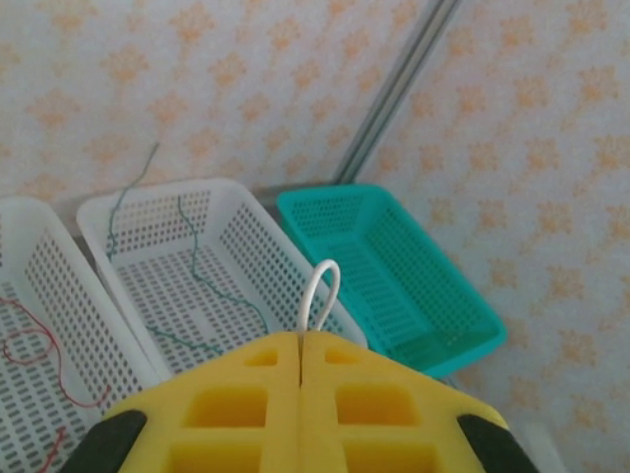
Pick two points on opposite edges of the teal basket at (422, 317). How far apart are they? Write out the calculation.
True size ≈ 35.7 cm
Opposite edges: (311, 188), (463, 365)
Apparent size = √((463 - 311)² + (365 - 188)²) = 233 px
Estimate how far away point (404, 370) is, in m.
0.076
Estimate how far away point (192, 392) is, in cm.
7.0
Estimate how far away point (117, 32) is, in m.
0.553
